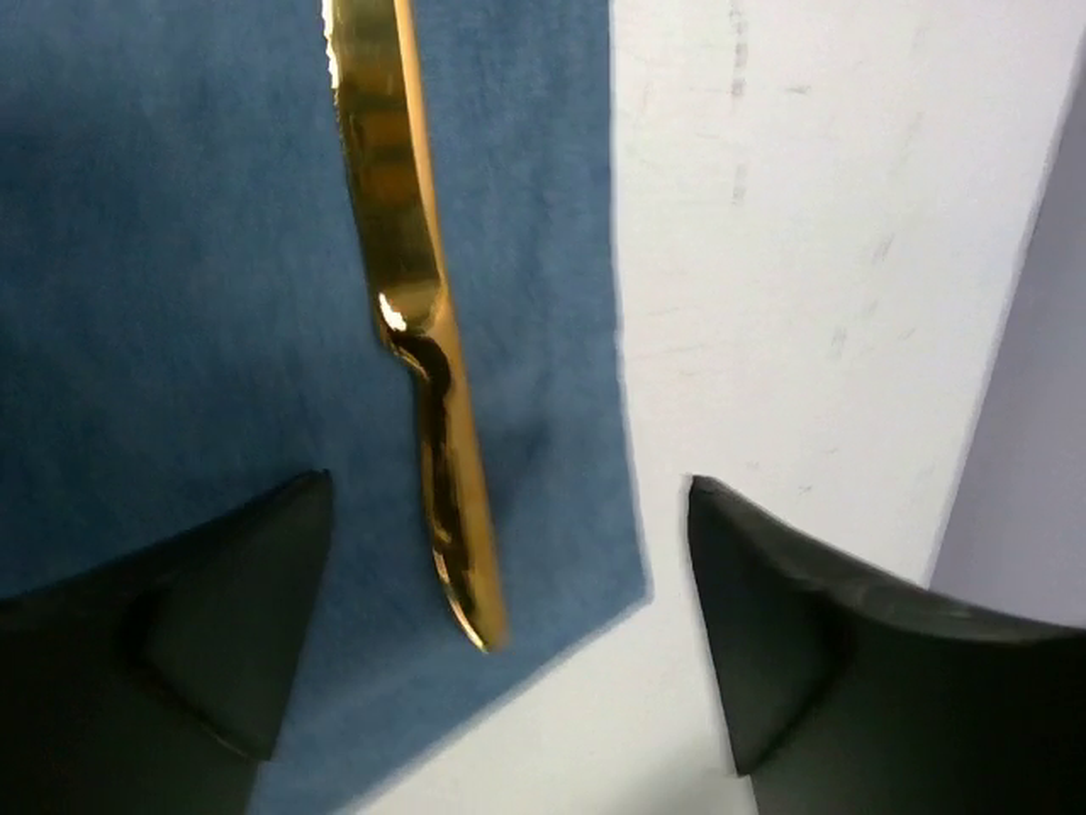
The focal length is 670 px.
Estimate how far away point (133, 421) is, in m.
0.124
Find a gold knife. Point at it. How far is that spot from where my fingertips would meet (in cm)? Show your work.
Where the fingertips would meet: pixel (506, 489), depth ≈ 14.9 cm
Gold knife: pixel (375, 68), depth ≈ 12.8 cm
Forward = object depth - fingertip depth = 12.8 - 14.9 = -2.1 cm
Right of the fingertips ≈ -2.4 cm
Down from the fingertips ≈ -8.3 cm
Total distance = sqrt(forward^2 + right^2 + down^2) = sqrt((-2.1)^2 + (-2.4)^2 + (-8.3)^2) = 8.9 cm
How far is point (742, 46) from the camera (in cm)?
18.9
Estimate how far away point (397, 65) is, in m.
0.130
